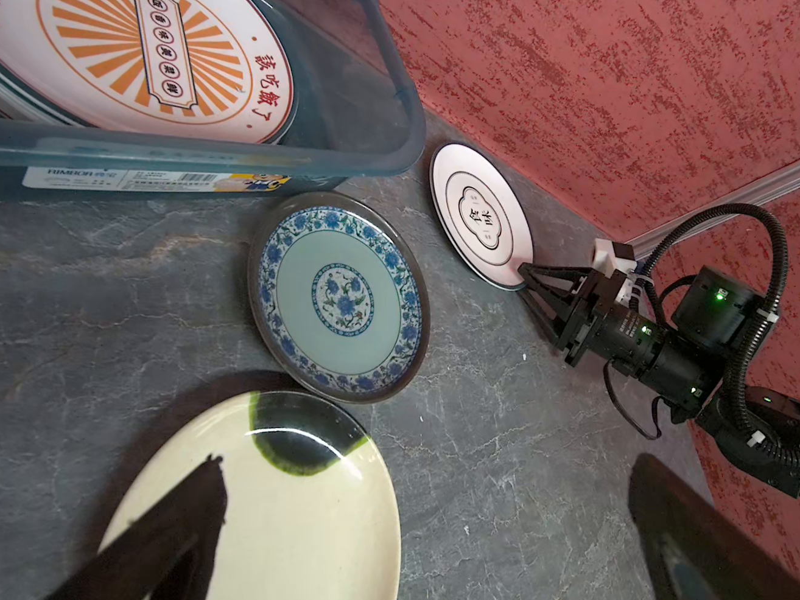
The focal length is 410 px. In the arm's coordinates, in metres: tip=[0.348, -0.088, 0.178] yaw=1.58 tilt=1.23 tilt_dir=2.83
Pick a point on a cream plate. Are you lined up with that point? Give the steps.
Cream plate: at (291, 515)
Going straight down, the gripper lands at: (184, 531)
Error right in the picture ≈ 0.052 m
Error up in the picture ≈ 0.009 m
Picture right, in the arm's axes = (cos(yaw), sin(yaw)) = (cos(1.58), sin(1.58)) = (-0.009, 1.000)
Picture up, in the arm's axes = (-sin(yaw), cos(yaw)) = (-1.000, -0.009)
Move = error right × picture right + error up × picture up = 0.052 × (-0.009, 1.000) + 0.009 × (-1.000, -0.009) = (-0.009, 0.052) m
Target = tip + move = (0.348, -0.088) + (-0.009, 0.052) = (0.339, -0.036) m
Distance to move = √((-0.009)² + 0.052²) = 0.053 m
Lined up (within 0.02 m)? 0.053 ≥ 0.02, so no
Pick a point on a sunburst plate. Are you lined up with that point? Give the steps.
Sunburst plate: at (113, 28)
Going straight down, the gripper lands at: (184, 531)
Error right in the picture ≈ -0.123 m
Error up in the picture ≈ 0.221 m
Picture right, in the arm's axes = (cos(yaw), sin(yaw)) = (cos(1.58), sin(1.58)) = (-0.009, 1.000)
Picture up, in the arm's axes = (-sin(yaw), cos(yaw)) = (-1.000, -0.009)
Move = error right × picture right + error up × picture up = -0.123 × (-0.009, 1.000) + 0.221 × (-1.000, -0.009) = (-0.220, -0.125) m
Target = tip + move = (0.348, -0.088) + (-0.220, -0.125) = (0.128, -0.213) m
Distance to move = √((-0.220)² + (-0.125)²) = 0.253 m
Lined up (within 0.02 m)? 0.253 ≥ 0.02, so no
